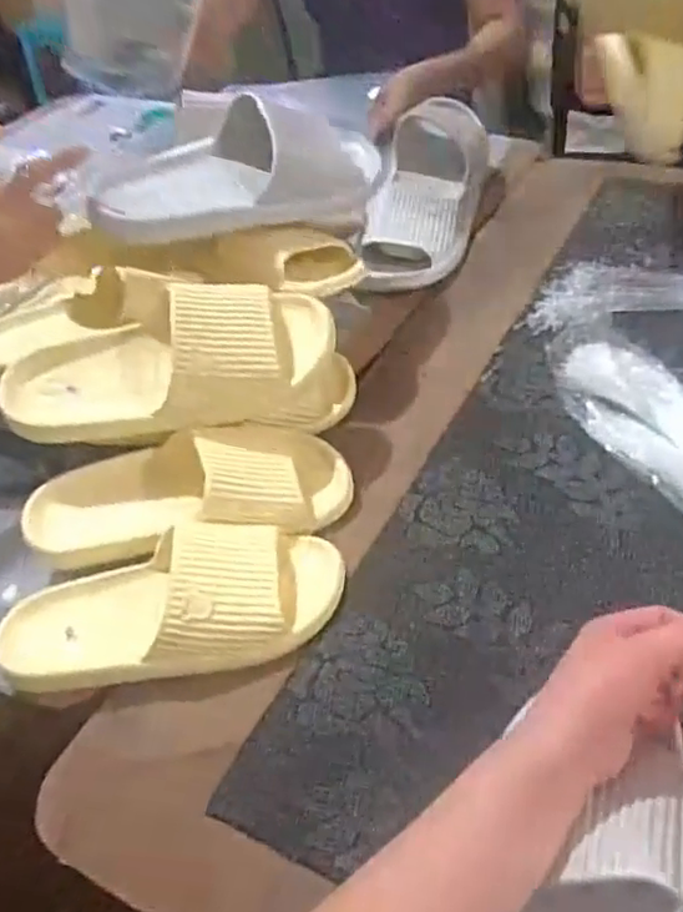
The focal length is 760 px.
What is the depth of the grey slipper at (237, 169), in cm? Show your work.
Edge pixels: (85, 204), (387, 167)
Physical span across the view ≈ 26.8 cm
Apparent span = sqrt((387 - 85)^2 + (204 - 167)^2) = 304 px
Distance from the camera = focal length * physical span / apparent span = 760 * 26.8 / 304 = 67.0 cm
